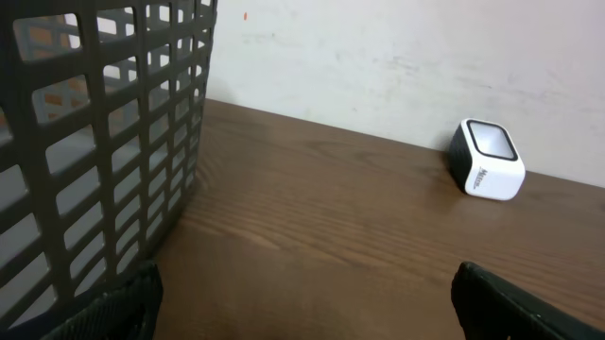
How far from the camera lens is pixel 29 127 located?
104 mm

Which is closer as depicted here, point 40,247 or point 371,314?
point 40,247

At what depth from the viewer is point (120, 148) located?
0.176 metres

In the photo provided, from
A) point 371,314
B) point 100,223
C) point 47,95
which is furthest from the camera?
point 47,95

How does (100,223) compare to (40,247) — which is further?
(100,223)

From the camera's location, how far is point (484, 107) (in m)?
0.557

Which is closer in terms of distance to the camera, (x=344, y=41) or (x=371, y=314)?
(x=371, y=314)

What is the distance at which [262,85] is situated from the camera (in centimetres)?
59.9

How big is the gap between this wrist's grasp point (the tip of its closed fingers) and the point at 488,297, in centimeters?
5.1

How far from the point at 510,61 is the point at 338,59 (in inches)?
11.59

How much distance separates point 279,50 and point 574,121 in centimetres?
55.2

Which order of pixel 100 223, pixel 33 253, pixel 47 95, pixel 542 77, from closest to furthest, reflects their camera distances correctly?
pixel 33 253 < pixel 100 223 < pixel 47 95 < pixel 542 77

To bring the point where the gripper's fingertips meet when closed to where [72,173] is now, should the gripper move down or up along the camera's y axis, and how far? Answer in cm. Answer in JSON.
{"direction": "up", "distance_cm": 3.2}

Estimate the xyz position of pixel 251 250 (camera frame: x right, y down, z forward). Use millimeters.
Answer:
(-54, 82, 311)

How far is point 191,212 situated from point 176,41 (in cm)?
20.4

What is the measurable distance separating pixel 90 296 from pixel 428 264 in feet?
1.101

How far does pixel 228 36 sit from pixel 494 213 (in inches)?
21.15

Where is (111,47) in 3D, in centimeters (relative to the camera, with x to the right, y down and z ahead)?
(-8.4, -5.3, 13.1)

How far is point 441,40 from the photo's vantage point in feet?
1.695

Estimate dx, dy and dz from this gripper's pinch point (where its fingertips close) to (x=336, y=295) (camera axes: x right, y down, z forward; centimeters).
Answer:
(3.0, 8.3, 18.9)

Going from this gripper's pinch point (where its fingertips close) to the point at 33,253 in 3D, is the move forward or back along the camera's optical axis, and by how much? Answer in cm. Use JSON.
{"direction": "forward", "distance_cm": 2.7}

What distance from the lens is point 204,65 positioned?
25.4 centimetres

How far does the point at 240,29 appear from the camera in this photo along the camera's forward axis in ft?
1.822

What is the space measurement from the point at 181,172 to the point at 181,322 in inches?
4.91

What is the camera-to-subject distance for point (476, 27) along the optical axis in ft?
1.651

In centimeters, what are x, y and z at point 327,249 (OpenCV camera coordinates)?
(2.4, 8.6, 33.0)

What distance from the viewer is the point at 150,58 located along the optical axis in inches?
7.10
